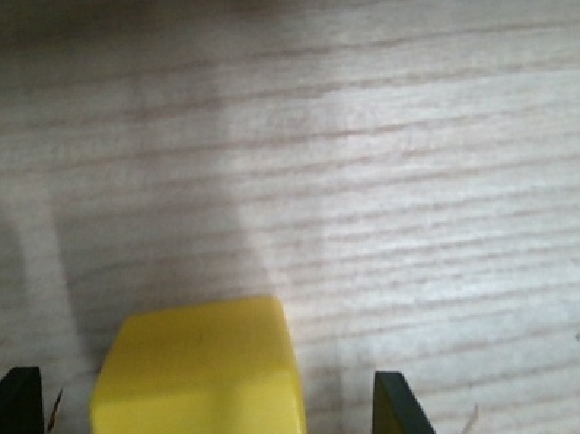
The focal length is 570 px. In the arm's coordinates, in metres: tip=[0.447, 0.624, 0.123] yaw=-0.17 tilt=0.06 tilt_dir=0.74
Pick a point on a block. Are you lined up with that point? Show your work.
Block: pixel (198, 428)
Where the gripper would land: (212, 385)
Error right in the image ≈ -0.002 m
Error up in the image ≈ 0.006 m, ignoring height (the point only appears below the landing spot because of the viewpoint)
Image right, in the arm's axes = (cos(yaw), sin(yaw)) = (cos(-0.17), sin(-0.17)) = (0.986, -0.169)
Image up, in the arm's axes = (-sin(yaw), cos(yaw)) = (0.169, 0.986)
Move = error right × image right + error up × image up = -0.002 × (0.986, -0.169) + 0.006 × (0.169, 0.986) = (-0.001, 0.006) m
New position = tip + move = (0.447, 0.624) + (-0.001, 0.006) = (0.446, 0.630) m
Distance to move = √((-0.001)² + 0.006²) = 0.006 m
Lined up (within 0.02 m)? 0.006 < 0.02, so yes
